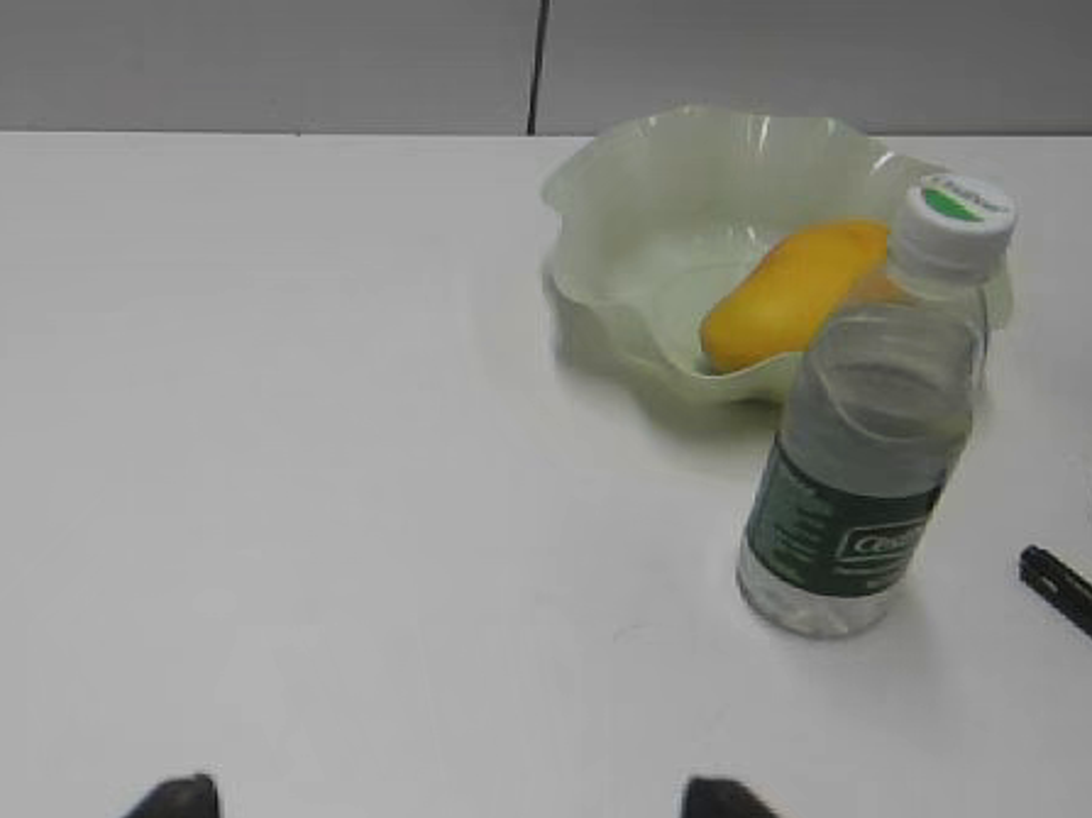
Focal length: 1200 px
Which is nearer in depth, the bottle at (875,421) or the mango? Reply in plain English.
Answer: The bottle, by the look of it.
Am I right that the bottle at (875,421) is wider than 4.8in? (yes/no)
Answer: No.
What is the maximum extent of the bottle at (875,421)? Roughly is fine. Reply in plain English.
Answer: I'd say 7in.
